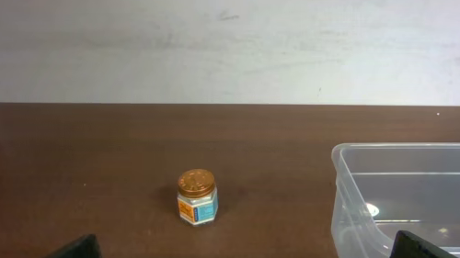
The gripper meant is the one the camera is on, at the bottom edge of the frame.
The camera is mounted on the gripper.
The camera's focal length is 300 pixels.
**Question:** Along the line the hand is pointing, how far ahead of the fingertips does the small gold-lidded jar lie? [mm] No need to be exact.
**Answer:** 192 mm

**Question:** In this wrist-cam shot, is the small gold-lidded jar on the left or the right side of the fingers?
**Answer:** Left

